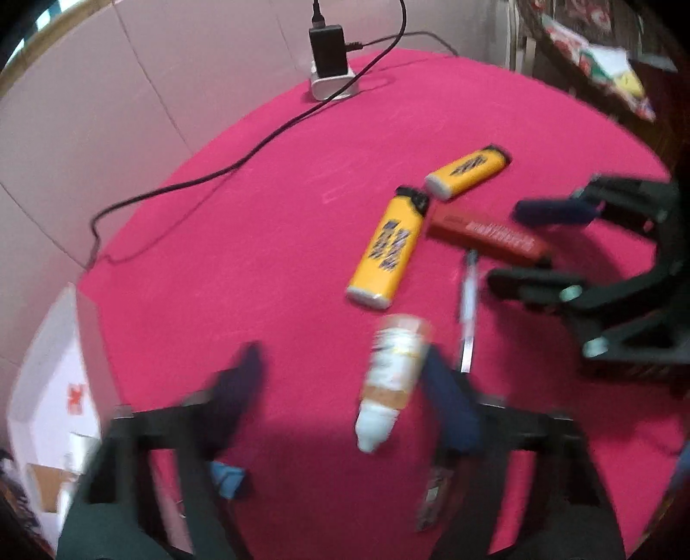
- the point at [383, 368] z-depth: 10.4 centimeters
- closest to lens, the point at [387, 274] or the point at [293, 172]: The point at [387, 274]
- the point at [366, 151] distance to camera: 20.0 centimeters
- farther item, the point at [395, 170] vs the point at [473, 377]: The point at [395, 170]
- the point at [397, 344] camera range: 10.7 centimeters
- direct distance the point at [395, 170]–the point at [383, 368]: 14.4 centimeters
